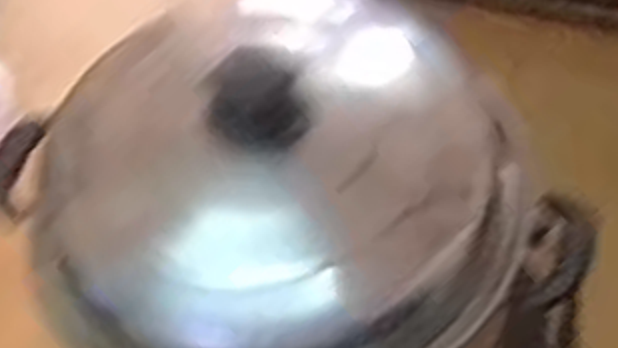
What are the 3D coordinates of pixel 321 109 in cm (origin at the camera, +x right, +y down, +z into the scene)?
(0.7, -3.8, 74.2)

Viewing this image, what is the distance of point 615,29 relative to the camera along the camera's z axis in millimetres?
1986

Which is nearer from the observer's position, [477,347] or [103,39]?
[477,347]

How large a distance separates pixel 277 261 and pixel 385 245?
6.3cm

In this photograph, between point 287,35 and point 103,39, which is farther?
point 103,39

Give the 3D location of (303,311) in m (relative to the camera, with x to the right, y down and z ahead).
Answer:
(-0.003, 0.077, 0.706)

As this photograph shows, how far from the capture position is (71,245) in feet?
2.296

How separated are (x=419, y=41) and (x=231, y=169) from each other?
14.3cm

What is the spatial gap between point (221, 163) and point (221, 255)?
0.168 ft

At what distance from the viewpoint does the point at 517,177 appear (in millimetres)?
758

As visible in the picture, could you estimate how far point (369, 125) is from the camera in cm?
74.6

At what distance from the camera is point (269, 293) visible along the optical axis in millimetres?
705

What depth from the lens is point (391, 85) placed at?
745 millimetres

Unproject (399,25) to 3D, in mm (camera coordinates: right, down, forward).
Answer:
(54, -89, 748)

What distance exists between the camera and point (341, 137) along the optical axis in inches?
29.36

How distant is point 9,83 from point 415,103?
124.9cm

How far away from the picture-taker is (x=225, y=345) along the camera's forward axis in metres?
0.700

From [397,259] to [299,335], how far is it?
0.071 metres

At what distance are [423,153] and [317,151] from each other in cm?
6.3

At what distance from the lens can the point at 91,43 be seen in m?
2.005
